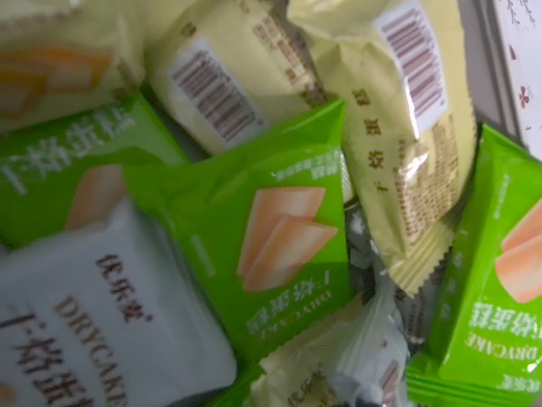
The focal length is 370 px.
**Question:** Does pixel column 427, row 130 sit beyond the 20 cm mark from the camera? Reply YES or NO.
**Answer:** NO

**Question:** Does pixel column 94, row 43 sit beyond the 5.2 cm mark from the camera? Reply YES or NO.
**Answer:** YES

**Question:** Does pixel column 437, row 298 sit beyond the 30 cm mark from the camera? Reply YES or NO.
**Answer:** NO

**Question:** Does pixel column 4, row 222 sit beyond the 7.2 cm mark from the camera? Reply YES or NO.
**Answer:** YES

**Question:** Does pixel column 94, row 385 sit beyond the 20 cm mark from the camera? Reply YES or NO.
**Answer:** NO

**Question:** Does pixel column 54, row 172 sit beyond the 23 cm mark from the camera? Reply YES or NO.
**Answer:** NO

